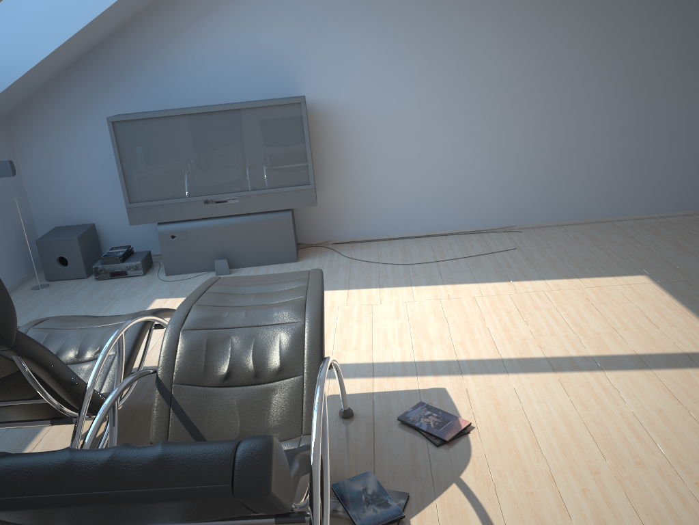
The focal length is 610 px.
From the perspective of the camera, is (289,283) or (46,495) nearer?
(46,495)

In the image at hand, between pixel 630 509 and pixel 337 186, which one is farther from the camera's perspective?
pixel 337 186

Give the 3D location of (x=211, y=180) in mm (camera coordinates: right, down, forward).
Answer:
(-1221, -726, 5346)

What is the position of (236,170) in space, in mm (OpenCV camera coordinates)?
(-995, -809, 5332)

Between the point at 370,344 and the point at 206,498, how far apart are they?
262 cm

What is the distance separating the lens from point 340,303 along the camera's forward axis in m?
4.54

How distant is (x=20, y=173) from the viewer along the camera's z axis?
586 centimetres

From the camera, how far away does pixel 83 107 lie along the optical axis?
564cm

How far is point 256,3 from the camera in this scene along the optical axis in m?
5.31

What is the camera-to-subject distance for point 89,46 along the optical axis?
5336mm

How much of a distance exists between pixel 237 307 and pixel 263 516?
4.11 feet

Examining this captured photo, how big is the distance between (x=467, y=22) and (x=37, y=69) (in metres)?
3.65

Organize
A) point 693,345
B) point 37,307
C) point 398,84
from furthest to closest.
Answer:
point 398,84 → point 37,307 → point 693,345

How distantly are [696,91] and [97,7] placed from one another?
515 centimetres

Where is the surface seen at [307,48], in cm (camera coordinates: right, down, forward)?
(-38, -191, 542)

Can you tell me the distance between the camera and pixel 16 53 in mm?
4843

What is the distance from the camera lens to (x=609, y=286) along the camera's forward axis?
4360 millimetres

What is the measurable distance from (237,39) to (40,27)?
157cm

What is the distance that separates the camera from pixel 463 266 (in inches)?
198

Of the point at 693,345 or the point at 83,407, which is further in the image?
the point at 693,345

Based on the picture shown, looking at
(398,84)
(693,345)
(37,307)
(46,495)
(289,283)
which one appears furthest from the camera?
(398,84)

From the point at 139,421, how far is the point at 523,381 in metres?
2.08

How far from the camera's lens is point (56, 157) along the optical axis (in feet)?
19.0
